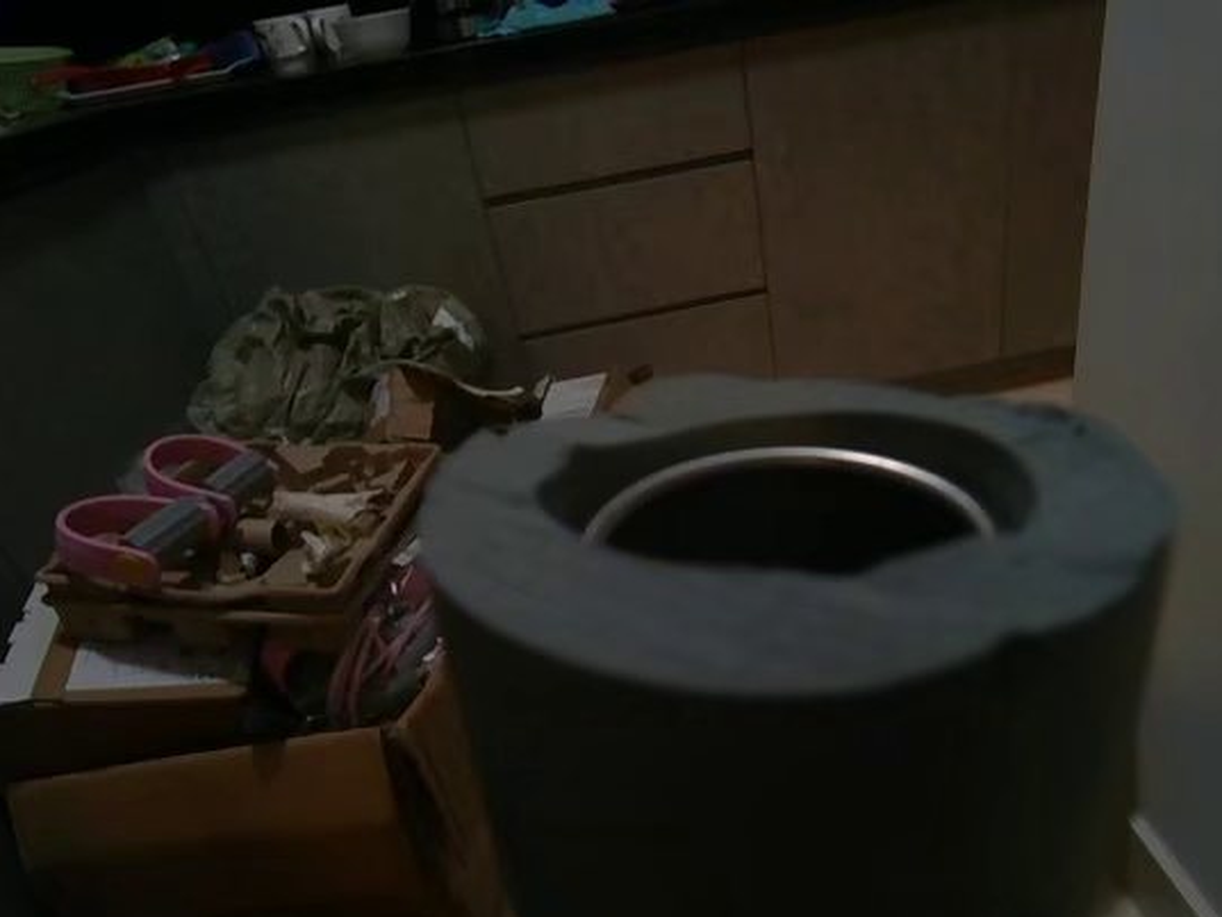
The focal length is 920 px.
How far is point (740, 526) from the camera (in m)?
0.083
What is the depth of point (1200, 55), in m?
0.560
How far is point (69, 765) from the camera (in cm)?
80.4
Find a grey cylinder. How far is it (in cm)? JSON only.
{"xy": [797, 706], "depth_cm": 5.2}
